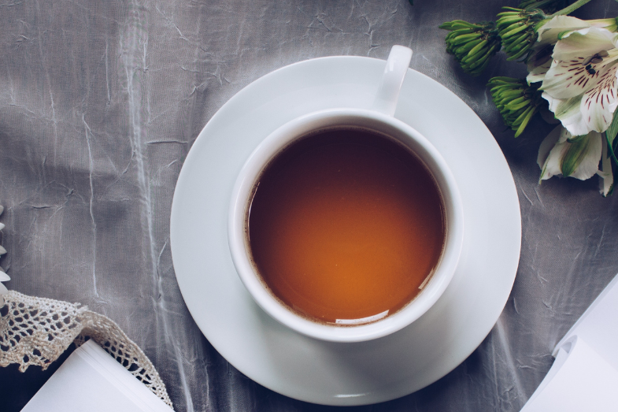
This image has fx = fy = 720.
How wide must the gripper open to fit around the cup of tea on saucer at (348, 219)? About 0.104 meters.
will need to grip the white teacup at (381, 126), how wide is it About 0.092 meters.
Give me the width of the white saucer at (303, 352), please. About 0.151 meters.
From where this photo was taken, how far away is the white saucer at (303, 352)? About 0.316 meters.
